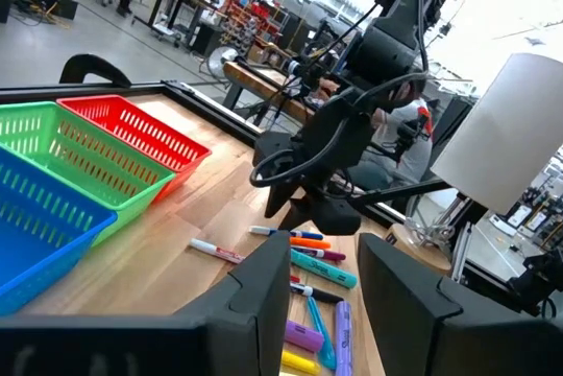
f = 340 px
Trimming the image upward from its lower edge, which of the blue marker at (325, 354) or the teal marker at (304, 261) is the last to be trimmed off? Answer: the teal marker
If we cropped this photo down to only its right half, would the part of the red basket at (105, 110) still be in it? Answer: no
